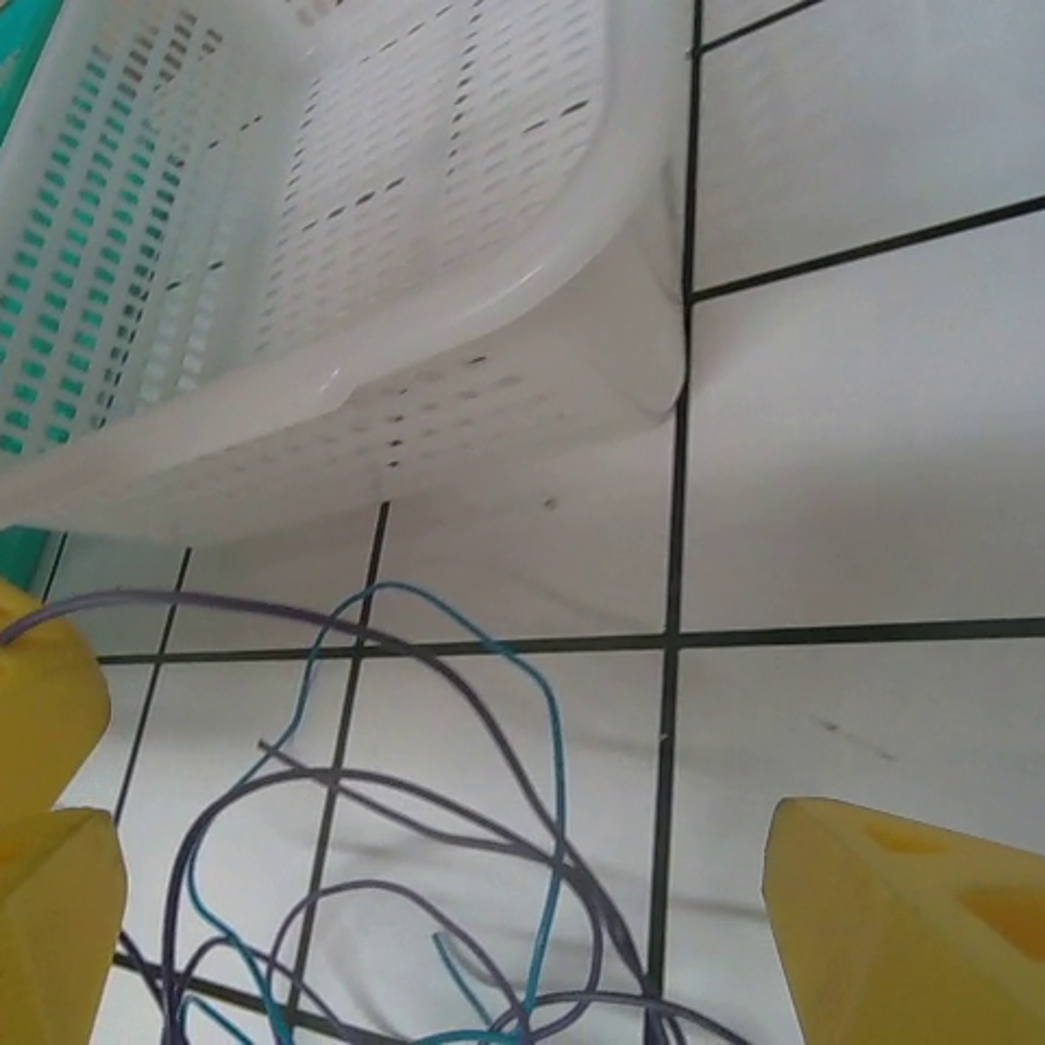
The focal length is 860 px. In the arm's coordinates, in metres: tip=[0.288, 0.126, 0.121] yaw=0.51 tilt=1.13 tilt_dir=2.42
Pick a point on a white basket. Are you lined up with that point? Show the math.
White basket: at (305, 260)
Where the gripper would land if lowered vertically: (766, 943)
Error right in the picture ≈ -0.130 m
Error up in the picture ≈ 0.274 m
Picture right, in the arm's axes = (cos(yaw), sin(yaw)) = (cos(0.51), sin(0.51)) = (0.873, 0.488)
Picture up, in the arm's axes = (-sin(yaw), cos(yaw)) = (-0.488, 0.873)
Move = error right · picture right + error up · picture up = -0.130 · (0.873, 0.488) + 0.274 · (-0.488, 0.873) = (-0.247, 0.176) m
Goal = tip + move = (0.288, 0.126) + (-0.247, 0.176) = (0.041, 0.302) m
Length of the move = √((-0.247)² + 0.176²) = 0.303 m
Lined up (within 0.02 m)? 0.303 ≥ 0.02, so no
